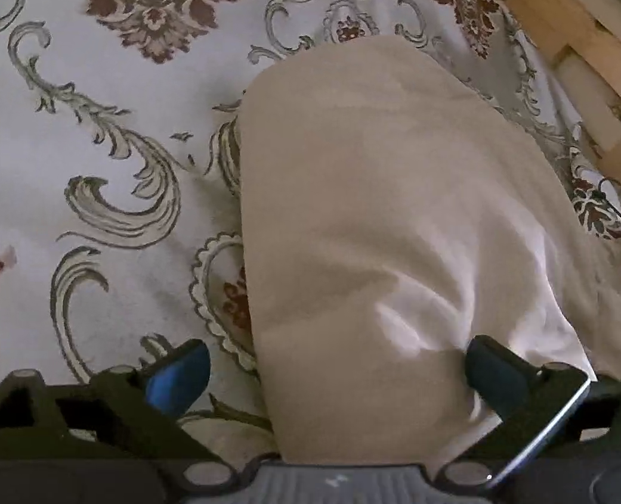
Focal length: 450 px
I want to know how far the spot at column 494, row 37 is from the camera.
Options: 4668 mm | 487 mm | 1035 mm | 2198 mm
487 mm

I want to know how far the spot at column 358, row 484 is from the camera.
Options: 58 mm | 101 mm
58 mm

I want to know how far the spot at column 237, row 270 is from the camera.
Options: 207 mm | 134 mm | 317 mm
207 mm

I want to know how far the spot at column 260, row 501 is from the camera.
Options: 33 mm | 91 mm | 54 mm
54 mm

I want to know how far the spot at column 12, row 54 is from the camera.
Options: 19 mm | 41 mm | 91 mm | 200 mm
200 mm

I want to know how far the spot at column 431, row 286 is from the camera.
Options: 142 mm | 67 mm
142 mm

